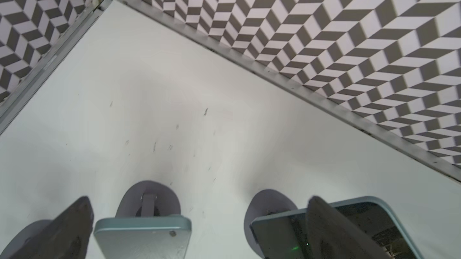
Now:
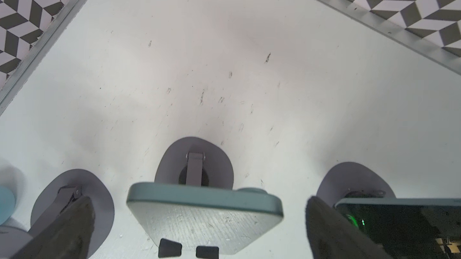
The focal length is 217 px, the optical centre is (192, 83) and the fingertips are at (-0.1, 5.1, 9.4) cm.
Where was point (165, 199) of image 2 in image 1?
[125, 228]
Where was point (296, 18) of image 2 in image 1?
[226, 80]
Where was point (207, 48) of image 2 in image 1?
[158, 106]
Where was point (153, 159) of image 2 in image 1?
[113, 203]
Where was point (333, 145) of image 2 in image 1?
[256, 177]
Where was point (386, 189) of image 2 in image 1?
[292, 207]
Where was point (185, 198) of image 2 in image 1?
[140, 226]
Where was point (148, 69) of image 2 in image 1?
[109, 125]
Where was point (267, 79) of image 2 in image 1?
[205, 129]
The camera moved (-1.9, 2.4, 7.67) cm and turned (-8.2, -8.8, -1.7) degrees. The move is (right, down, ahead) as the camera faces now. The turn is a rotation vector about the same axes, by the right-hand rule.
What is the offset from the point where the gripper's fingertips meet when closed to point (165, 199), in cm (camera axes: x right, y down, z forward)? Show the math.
In image 1: (125, 228)
Lens distortion: small, but non-square pixels can throw off triangulation
Depth by eye ≈ 9.2 cm
Right of the camera ≈ -1.2 cm
Down from the camera ≈ 4.6 cm
From the fingertips = (right, down, depth) - fingertips = (-1.2, 4.6, 9.2) - (-0.1, 5.1, 9.4) = (-1.1, -0.5, -0.2) cm
Would closing now pinch that exact spot? yes
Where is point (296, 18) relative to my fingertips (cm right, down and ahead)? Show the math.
In image 1: (226, 80)
Lens distortion: small
Corrected for the turn = (226, 80) rotated by (8.2, 8.8, 1.7) degrees = (263, 49)
Disparity in x = 263 - 296 = -33 px
Pixels from centre = 263 - 192 = 71 px
Depth = (focal length × move right - pixels from centre × move ahead) / disparity = (217 × (-1.9) - 71 × 7.67) / (-33) = (-412.3 - 544.57) / (-33) = -956.87 / (-33) = 29.0 cm
Right of the camera ≈ 13.9 cm
Down from the camera ≈ -8.2 cm
From the fingertips = (right, down, depth) - fingertips = (13.9, -8.2, 29.0) - (-0.1, 5.1, 9.4) = (14.0, -13.3, 19.6) cm
Would closing now pinch that exact spot? no
